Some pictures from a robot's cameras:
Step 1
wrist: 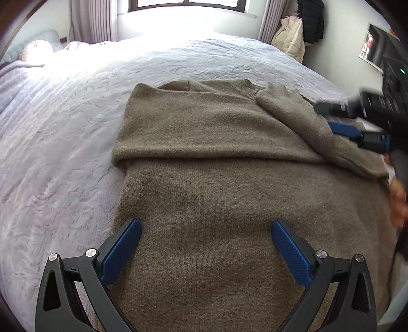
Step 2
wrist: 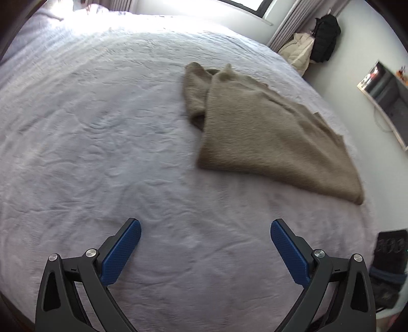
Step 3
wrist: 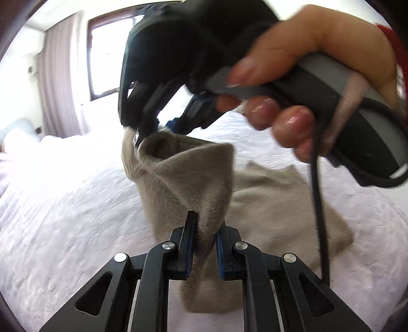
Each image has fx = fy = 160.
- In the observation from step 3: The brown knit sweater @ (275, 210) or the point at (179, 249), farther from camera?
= brown knit sweater @ (275, 210)
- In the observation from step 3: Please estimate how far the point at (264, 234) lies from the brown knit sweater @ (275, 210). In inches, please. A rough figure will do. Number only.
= 2
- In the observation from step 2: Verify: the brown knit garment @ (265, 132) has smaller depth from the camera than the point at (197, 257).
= no
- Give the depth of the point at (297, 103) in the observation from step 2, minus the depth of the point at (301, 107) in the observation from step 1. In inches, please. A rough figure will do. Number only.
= 6
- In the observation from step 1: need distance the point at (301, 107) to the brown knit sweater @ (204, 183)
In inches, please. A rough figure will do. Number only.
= 8
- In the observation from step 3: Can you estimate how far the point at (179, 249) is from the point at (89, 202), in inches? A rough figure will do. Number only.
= 15
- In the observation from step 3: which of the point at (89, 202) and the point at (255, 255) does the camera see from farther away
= point at (89, 202)
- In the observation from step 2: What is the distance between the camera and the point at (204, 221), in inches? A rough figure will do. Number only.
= 5
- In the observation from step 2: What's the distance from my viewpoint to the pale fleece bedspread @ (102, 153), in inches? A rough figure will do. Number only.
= 5
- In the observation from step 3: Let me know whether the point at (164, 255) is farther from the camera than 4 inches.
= no
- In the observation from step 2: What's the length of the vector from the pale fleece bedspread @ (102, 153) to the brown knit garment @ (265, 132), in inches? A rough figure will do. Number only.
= 8
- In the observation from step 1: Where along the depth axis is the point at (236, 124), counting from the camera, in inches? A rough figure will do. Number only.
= 7
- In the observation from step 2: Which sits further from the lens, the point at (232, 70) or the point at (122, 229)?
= point at (232, 70)
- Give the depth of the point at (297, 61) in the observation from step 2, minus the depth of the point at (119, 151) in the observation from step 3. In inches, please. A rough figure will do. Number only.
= 19
